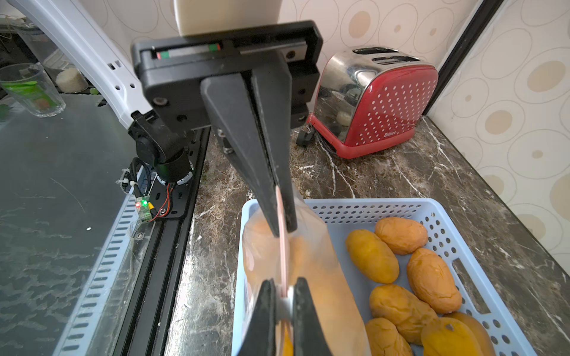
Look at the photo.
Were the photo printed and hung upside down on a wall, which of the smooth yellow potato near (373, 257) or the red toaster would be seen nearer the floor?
The red toaster.
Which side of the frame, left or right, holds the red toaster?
Right.
